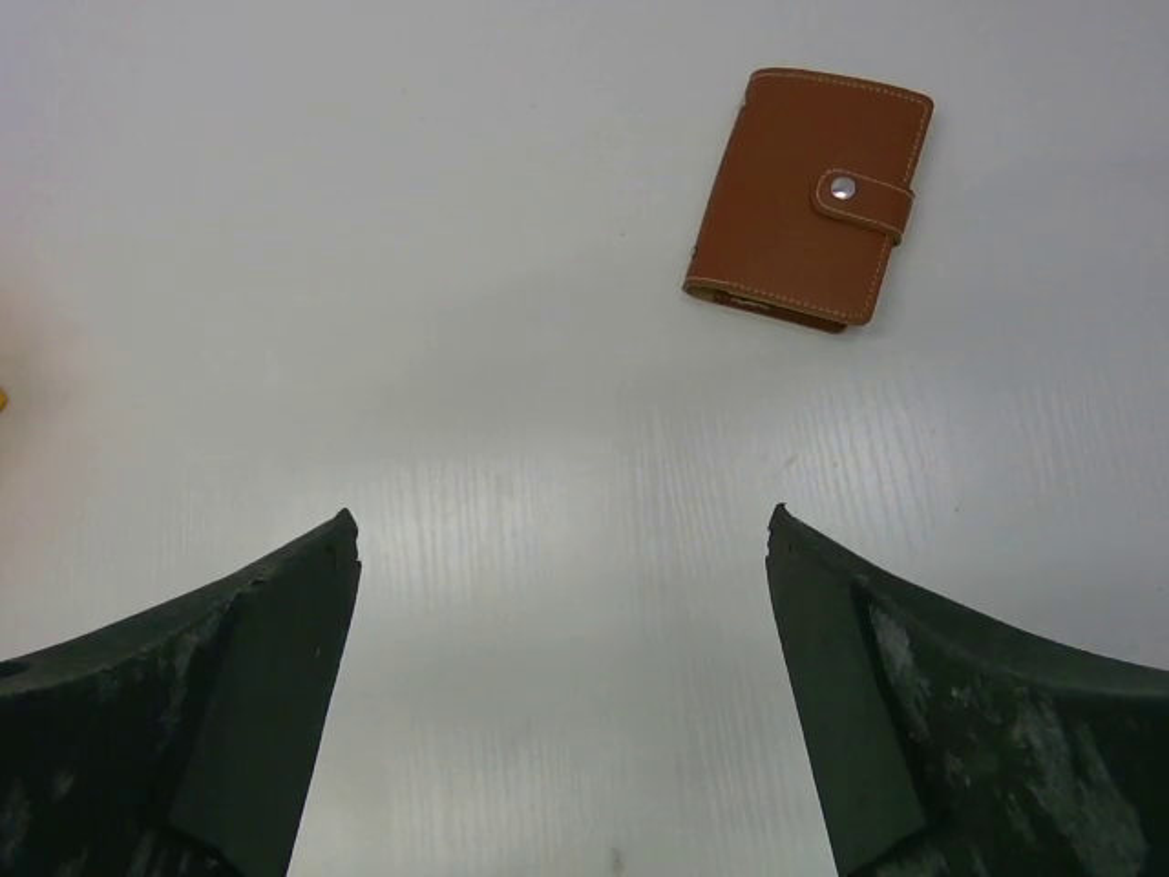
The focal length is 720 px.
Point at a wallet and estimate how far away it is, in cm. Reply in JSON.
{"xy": [810, 205], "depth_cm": 29.5}
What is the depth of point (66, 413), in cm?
37.8
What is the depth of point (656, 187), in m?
0.33
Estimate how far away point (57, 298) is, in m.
0.39
